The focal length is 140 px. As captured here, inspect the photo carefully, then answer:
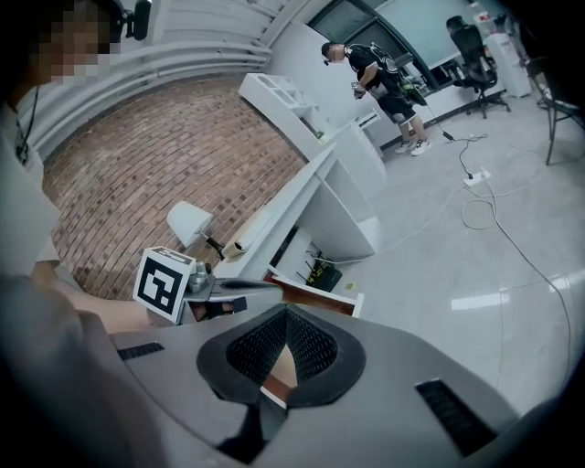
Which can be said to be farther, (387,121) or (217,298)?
(387,121)

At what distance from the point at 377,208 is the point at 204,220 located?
136.3cm

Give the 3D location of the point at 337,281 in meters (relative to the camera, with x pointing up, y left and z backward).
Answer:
(-0.353, -0.348, -0.977)

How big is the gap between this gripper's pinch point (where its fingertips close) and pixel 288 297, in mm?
410

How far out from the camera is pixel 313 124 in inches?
63.77

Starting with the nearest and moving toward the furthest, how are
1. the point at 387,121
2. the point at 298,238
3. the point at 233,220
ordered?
the point at 233,220 < the point at 298,238 < the point at 387,121

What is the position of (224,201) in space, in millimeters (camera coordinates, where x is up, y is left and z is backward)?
(230, 473, -911)

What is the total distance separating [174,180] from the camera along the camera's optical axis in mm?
722

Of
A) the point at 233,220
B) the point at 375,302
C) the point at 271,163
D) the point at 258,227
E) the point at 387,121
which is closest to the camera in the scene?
the point at 258,227

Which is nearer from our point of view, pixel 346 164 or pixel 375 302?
pixel 375 302

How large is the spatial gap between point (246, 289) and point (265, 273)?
25.3 cm

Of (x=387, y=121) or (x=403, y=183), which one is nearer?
(x=403, y=183)

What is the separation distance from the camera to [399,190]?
3.517 ft

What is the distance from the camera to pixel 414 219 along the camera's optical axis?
787mm

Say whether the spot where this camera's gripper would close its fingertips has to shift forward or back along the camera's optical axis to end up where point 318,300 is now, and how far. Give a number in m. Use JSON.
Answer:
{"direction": "forward", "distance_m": 0.293}

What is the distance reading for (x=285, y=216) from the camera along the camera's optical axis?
1.687ft

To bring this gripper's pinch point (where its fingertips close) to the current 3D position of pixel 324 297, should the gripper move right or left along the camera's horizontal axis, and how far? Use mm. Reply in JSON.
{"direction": "right", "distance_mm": 97}

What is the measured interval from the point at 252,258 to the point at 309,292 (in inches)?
7.62

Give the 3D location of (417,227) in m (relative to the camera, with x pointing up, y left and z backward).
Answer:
(0.046, -0.845, -0.738)

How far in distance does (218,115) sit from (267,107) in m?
0.520

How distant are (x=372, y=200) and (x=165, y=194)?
1.761 metres

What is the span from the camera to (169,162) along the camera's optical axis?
70.9 cm

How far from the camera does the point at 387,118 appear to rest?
4.946 feet

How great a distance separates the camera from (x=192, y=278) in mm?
149

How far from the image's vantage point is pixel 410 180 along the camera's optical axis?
1025 millimetres

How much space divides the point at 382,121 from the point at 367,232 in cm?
204.6

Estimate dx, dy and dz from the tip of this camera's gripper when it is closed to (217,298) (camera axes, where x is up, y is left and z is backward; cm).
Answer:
(-2.5, 8.2, -3.9)
